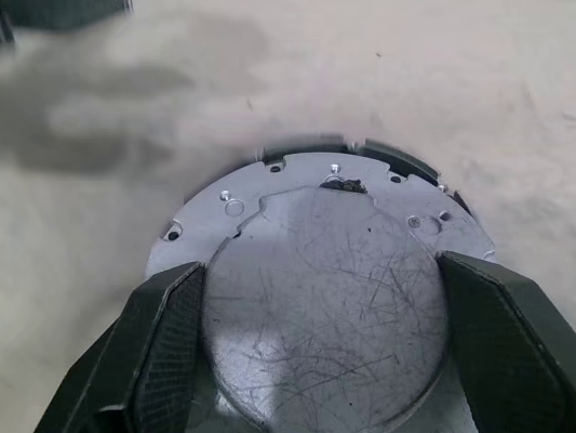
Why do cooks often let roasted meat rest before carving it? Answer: Resting helps the meat keep more of its juices when it is cut.
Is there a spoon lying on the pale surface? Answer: No, there isn't.
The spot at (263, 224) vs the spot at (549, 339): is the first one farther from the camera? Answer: Yes
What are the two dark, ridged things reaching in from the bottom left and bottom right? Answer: They look like the gripper's fingers.
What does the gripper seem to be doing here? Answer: Gripping a round metal part.
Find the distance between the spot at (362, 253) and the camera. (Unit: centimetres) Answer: 10.1
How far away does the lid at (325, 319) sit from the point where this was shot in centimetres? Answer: 9.3
